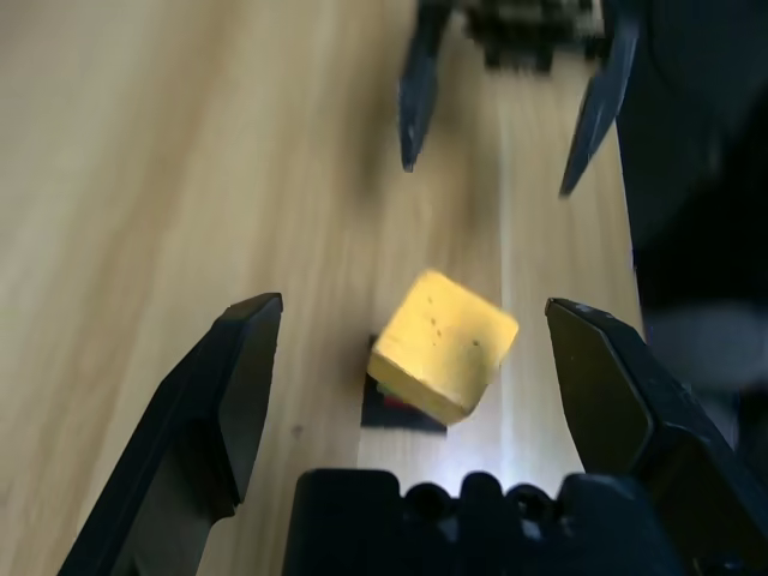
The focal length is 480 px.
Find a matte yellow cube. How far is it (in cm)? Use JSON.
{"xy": [438, 353], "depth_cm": 15.5}
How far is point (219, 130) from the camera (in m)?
0.333
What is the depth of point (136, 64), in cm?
35.2
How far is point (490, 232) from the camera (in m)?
0.317
